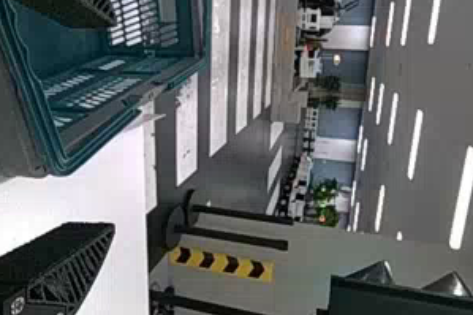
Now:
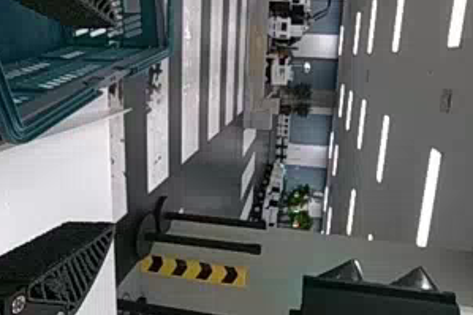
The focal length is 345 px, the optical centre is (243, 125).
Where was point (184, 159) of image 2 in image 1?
[212, 152]
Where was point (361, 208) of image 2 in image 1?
[390, 205]
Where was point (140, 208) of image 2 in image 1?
[169, 201]
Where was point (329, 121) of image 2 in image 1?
[359, 114]
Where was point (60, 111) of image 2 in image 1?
[102, 136]
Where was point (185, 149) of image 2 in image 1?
[214, 143]
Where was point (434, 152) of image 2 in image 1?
[471, 151]
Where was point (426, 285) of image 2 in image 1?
[460, 291]
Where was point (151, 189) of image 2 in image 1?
[179, 182]
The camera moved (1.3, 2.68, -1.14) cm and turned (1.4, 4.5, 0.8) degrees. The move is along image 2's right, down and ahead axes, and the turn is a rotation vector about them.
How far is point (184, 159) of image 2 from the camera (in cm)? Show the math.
Match in image 1: (212, 152)
Lens distortion: small
Corrected for the turn = (212, 152) rotated by (-1.4, -4.5, -0.8) degrees = (185, 161)
Disparity in y = 161 - 159 = 2 px, too small to triangulate
Estimated depth: about 337.0 cm
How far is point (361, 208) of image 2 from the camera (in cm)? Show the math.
Match in image 1: (390, 205)
Lens distortion: small
Corrected for the turn = (390, 205) rotated by (-1.4, -4.5, -0.8) degrees = (361, 210)
Disparity in y = 210 - 208 = 2 px, too small to triangulate
Estimated depth: about 771.6 cm
